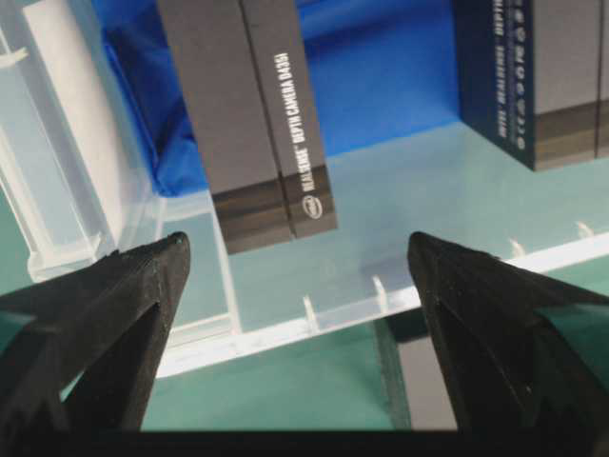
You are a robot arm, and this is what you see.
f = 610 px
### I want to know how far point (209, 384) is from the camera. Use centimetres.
45.6

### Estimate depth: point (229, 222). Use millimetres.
272

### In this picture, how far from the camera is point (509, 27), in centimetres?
28.1

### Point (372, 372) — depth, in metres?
0.476

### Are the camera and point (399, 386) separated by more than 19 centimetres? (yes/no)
yes

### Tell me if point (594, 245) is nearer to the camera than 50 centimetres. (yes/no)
yes

